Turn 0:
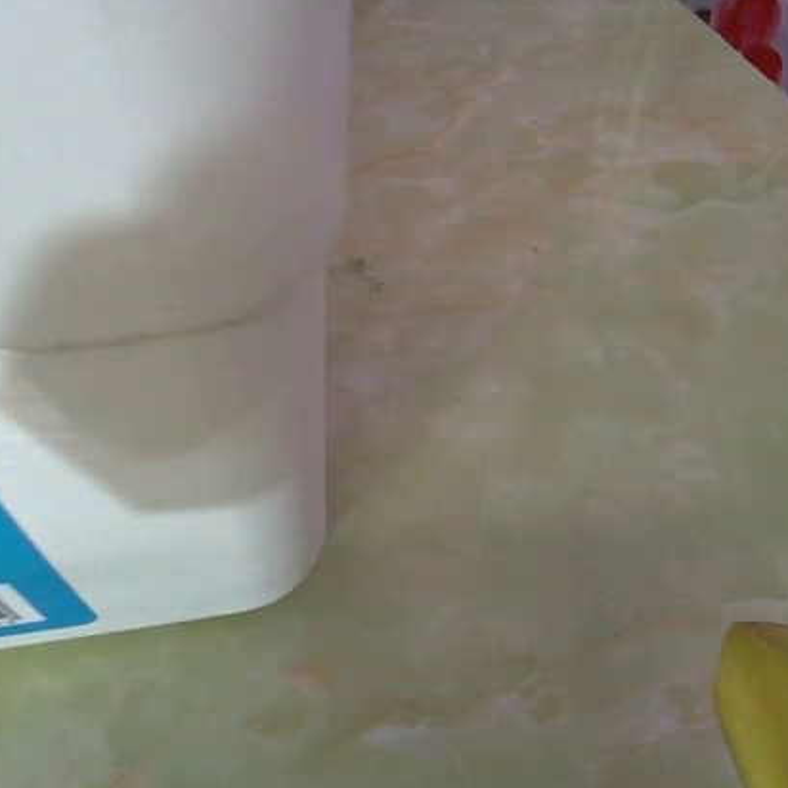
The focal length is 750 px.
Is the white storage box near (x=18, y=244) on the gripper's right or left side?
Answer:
left
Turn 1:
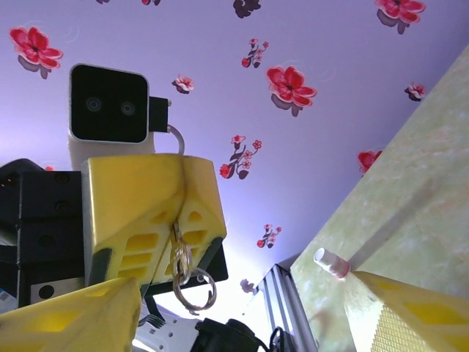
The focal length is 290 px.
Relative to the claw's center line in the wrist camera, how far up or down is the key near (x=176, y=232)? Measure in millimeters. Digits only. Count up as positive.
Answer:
13
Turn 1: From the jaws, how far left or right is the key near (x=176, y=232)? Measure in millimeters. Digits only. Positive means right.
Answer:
-23
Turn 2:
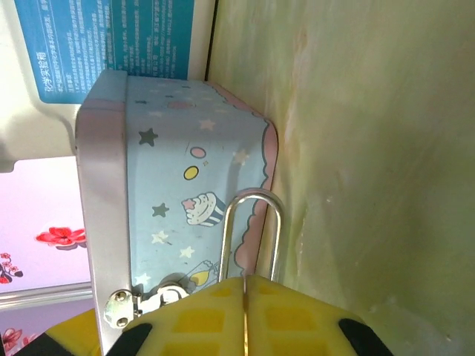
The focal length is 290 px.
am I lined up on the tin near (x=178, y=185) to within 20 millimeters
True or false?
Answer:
false
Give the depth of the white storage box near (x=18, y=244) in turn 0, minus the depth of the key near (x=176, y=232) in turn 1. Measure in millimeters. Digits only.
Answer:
-28
